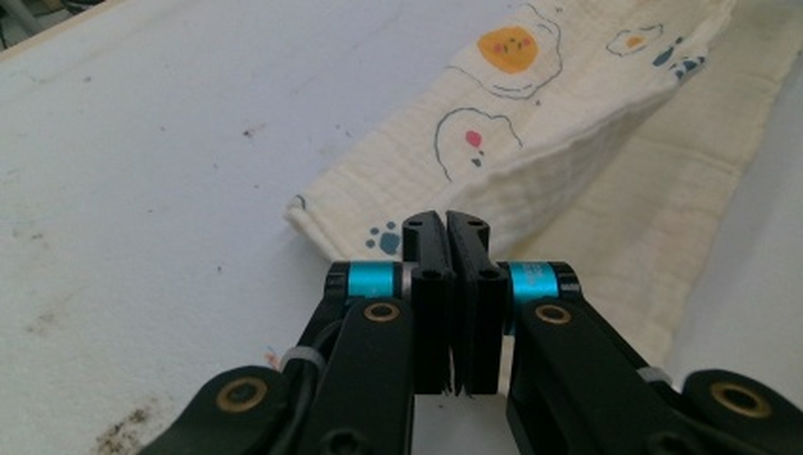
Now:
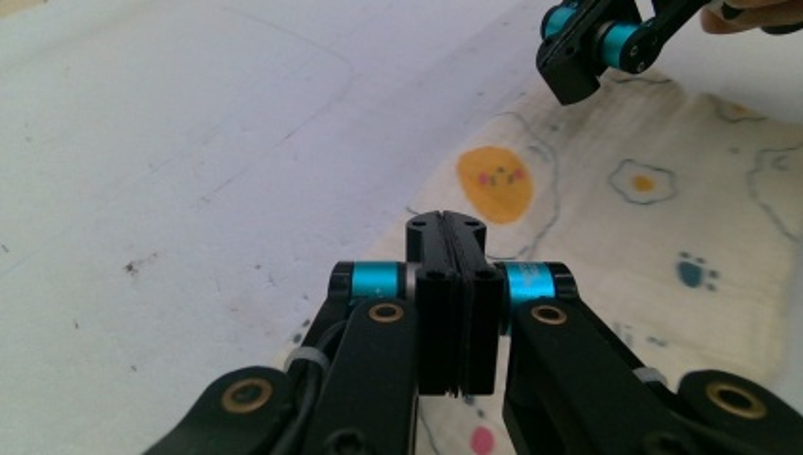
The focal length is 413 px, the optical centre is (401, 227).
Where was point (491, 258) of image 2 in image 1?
[503, 99]
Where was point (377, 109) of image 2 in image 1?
[411, 13]
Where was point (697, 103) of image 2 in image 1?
out of view
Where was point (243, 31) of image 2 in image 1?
out of view
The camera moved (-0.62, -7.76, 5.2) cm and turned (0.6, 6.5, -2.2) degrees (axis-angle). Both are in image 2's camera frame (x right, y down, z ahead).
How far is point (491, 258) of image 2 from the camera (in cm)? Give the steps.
Match in image 1: (503, 99)
Lens distortion: small
Without the rotation = (503, 99) rotated by (-0.6, -6.5, 2.2) degrees = (459, 109)
Disparity in y = 109 - 258 = -149 px
Pixels from centre = 109 - 227 = -118 px
Depth = (focal length * move down - pixels from centre * move ahead) / disparity = (413 * (-7.76) - (-118) * 5.2) / (-149) = (-3204.88 - (-613.6)) / (-149) = -2591.28 / (-149) = 17.4 cm
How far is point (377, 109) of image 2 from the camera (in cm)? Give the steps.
Match in image 1: (411, 13)
Lens distortion: small
Without the rotation = (411, 13) rotated by (-0.6, -6.5, 2.2) degrees = (372, 18)
Disparity in y = 18 - 109 = -91 px
Pixels from centre = 18 - 227 = -209 px
Depth = (focal length * move down - pixels from centre * move ahead) / disparity = (413 * (-7.76) - (-209) * 5.2) / (-91) = (-3204.88 - (-1086.8)) / (-91) = -2118.08 / (-91) = 23.3 cm
